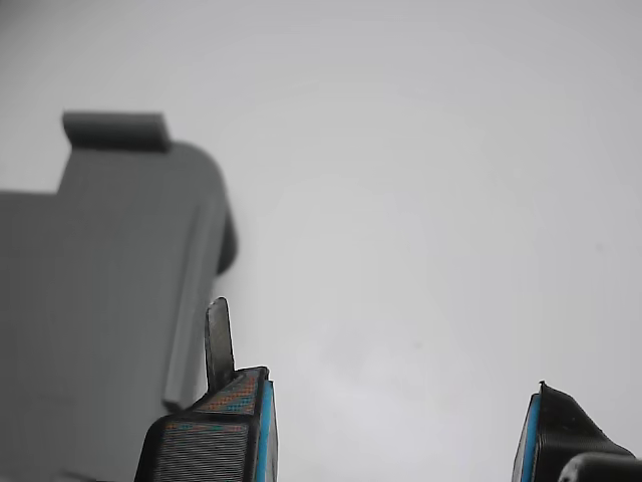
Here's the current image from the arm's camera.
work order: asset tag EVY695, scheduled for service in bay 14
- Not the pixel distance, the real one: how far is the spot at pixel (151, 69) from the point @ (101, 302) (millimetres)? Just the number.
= 196
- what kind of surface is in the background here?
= it's a plain, smooth, whitish surface.
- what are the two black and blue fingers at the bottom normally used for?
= gripping and picking things up
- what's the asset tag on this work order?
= the asset tag is EVY695.
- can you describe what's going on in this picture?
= a gripper with two dark fingers is held open over a pale, mostly empty surface. on the left there's a flat grey object with a rounded corner and a raised tab along its top edge. nothing is being held between the fingers.
